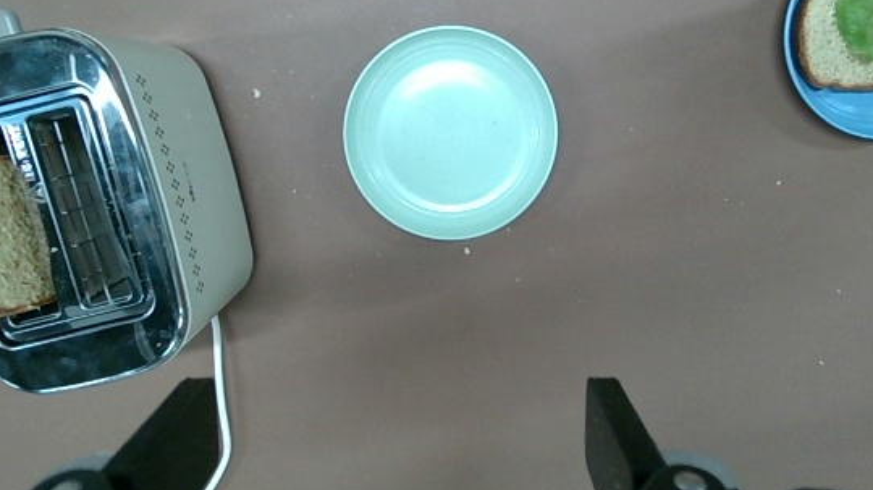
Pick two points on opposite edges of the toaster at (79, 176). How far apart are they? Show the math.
True size ≈ 24.4 cm
Endpoints: (34, 31), (140, 370)
Size in the image = √((140 − 34)² + (370 − 31)²) = 355 px
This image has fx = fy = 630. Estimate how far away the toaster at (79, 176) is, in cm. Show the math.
Depth = focal length × true size ÷ size in the image = 630 × 24.4 ÷ 355 = 43.3 cm
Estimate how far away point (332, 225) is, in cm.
61.3
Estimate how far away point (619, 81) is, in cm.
60.2
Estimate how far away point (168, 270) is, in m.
0.437
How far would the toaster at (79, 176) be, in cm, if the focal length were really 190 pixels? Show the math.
Depth = focal length × true size ÷ size in the image = 190 × 24.4 ÷ 355 = 13.1 cm
